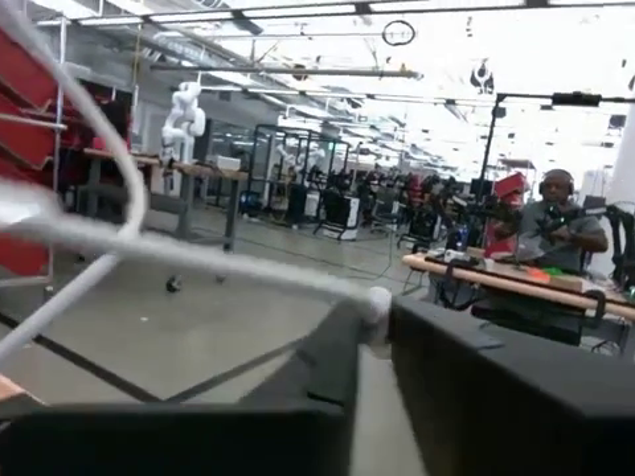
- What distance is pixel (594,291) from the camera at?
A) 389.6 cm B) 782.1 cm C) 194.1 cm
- C
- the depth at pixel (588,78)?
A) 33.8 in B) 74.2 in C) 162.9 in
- C
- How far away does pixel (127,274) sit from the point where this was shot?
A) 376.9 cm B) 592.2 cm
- A
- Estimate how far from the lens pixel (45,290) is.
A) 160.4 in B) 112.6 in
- B
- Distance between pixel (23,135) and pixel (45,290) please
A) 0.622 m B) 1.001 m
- B
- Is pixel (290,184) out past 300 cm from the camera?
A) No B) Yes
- B
